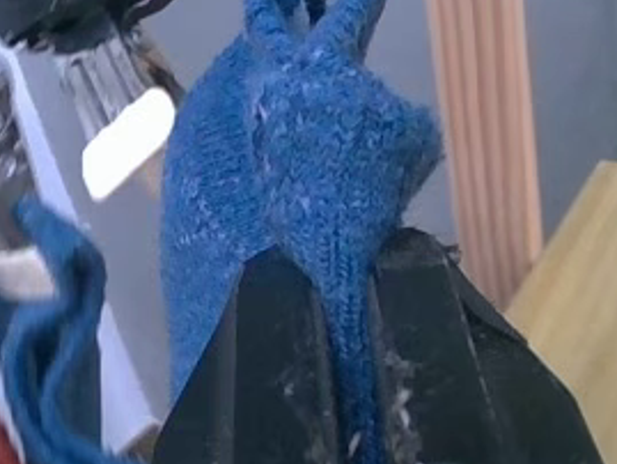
- From where the camera stands, is the spot at (228, 134) or the spot at (297, 246) closer?
- The spot at (297, 246)
- Of the spot at (262, 17) and the spot at (248, 370), is the latter farther from the camera?
- No
- Depth estimate for the spot at (225, 354), please.
- About 0.076 m
